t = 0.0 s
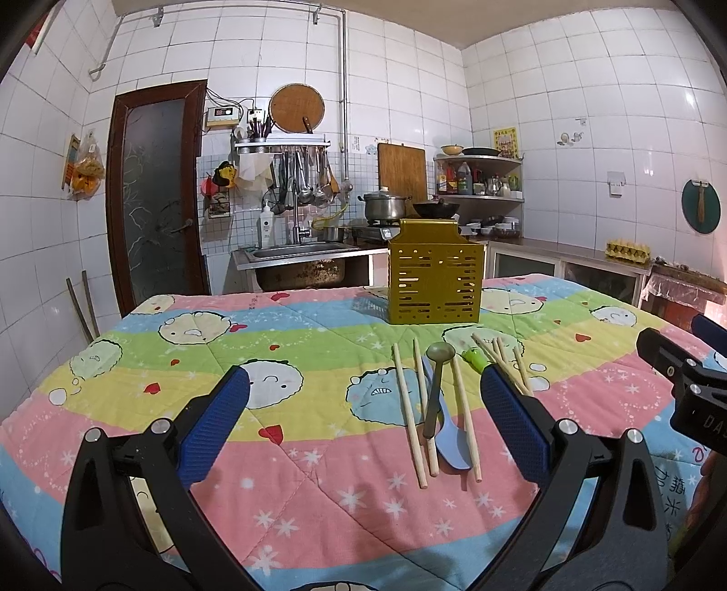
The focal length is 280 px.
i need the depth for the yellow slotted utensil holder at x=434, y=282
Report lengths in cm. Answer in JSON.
{"estimate_cm": 42.9}
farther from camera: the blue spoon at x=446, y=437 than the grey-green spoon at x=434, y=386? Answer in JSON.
{"estimate": false}
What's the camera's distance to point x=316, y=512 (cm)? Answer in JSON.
{"estimate_cm": 13.7}
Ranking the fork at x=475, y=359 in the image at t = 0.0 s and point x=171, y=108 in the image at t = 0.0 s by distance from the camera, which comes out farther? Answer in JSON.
{"estimate": "point x=171, y=108 in the image at t = 0.0 s"}
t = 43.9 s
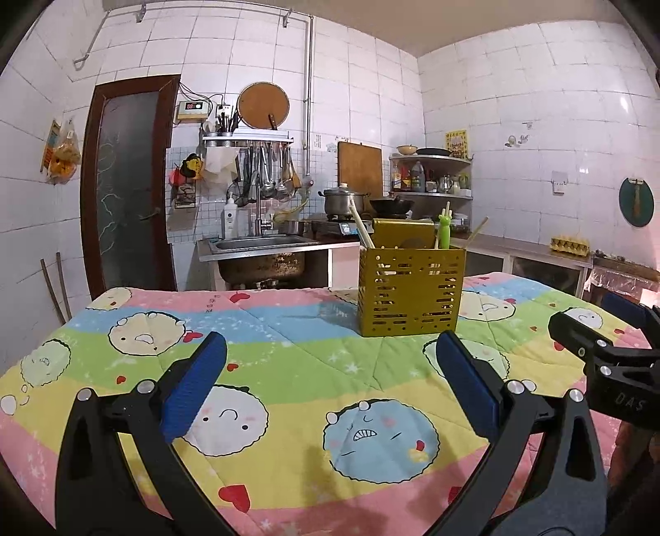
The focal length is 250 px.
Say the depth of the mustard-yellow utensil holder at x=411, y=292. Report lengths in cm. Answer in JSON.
{"estimate_cm": 34.3}
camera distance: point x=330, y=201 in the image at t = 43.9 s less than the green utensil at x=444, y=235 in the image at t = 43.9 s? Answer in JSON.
{"estimate": false}
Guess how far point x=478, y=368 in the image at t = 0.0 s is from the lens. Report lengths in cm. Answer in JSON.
{"estimate_cm": 29.5}
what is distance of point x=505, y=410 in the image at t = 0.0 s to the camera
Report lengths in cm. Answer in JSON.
{"estimate_cm": 8.2}
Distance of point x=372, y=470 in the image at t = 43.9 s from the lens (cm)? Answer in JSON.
{"estimate_cm": 13.9}
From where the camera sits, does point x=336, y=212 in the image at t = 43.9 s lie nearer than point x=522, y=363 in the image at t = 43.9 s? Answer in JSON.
{"estimate": false}
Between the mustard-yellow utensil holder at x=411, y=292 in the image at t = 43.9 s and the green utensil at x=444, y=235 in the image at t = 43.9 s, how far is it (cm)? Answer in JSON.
{"estimate_cm": 12.2}
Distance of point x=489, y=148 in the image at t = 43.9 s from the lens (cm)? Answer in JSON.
{"estimate_cm": 170.0}
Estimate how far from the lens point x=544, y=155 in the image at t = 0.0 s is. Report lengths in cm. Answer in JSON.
{"estimate_cm": 166.9}
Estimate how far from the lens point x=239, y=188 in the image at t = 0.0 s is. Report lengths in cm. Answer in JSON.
{"estimate_cm": 146.0}
